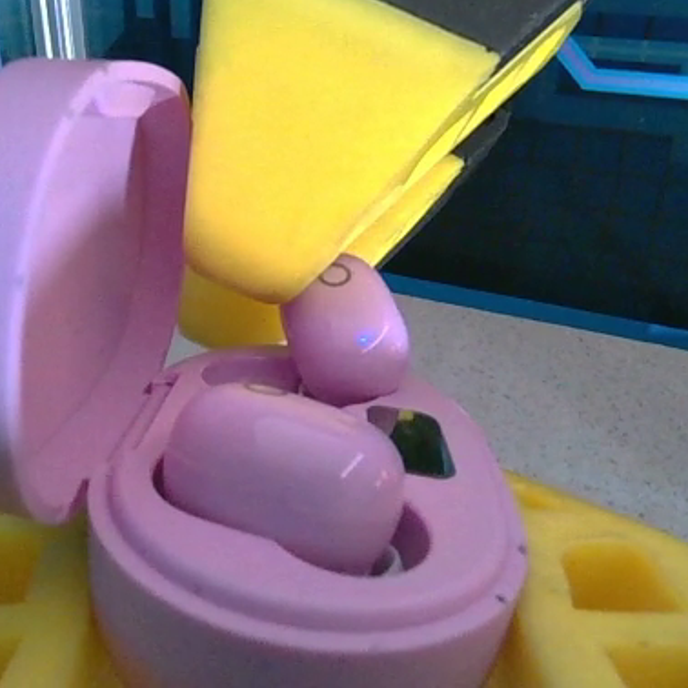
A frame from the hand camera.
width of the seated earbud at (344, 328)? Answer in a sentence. The seated earbud at (344, 328) has a width of 1.4 cm.
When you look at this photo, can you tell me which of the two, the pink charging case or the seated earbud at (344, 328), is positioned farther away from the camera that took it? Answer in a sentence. In terms of distance to the camera, between the pink charging case and the seated earbud at (344, 328) the larger belongs to the seated earbud.
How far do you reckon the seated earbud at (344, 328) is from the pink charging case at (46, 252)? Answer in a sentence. The 3D distance between the seated earbud at (344, 328) and the pink charging case at (46, 252) comes to 3.6 cm.
